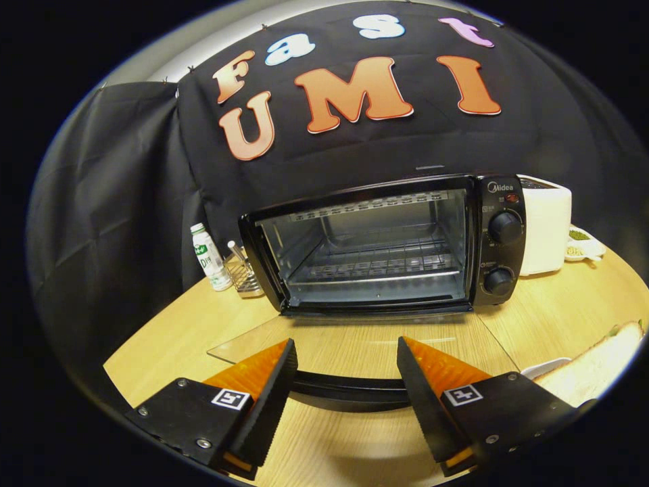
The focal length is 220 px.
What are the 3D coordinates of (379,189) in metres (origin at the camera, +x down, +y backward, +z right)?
(-0.059, -0.199, 0.051)

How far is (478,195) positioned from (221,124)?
1008 millimetres

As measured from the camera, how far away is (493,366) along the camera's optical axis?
0.141m

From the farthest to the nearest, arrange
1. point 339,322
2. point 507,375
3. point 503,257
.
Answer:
point 339,322 → point 503,257 → point 507,375

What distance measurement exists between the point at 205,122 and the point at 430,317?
1168 mm

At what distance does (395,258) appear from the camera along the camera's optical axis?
344 mm

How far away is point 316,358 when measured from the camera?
0.241 meters

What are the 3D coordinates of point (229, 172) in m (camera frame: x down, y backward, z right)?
(-0.349, -0.841, -0.409)

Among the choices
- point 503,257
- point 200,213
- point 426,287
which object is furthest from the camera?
point 200,213

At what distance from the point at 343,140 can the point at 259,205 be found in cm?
43.4

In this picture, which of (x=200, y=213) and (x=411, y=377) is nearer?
(x=411, y=377)

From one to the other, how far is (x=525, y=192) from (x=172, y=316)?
0.755m

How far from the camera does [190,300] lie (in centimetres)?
50.0

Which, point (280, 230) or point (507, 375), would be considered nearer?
point (507, 375)

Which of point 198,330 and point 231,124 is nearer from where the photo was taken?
point 198,330

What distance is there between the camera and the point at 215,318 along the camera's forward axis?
0.388m

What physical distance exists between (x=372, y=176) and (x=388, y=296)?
0.500 meters

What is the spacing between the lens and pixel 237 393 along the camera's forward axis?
0.214 ft

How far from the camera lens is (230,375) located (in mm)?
89

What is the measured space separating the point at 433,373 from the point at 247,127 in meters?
0.956

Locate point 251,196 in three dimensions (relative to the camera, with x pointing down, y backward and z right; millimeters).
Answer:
(-219, -850, -300)

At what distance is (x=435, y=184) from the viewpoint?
17.8 cm

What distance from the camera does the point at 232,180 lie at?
85.3 cm
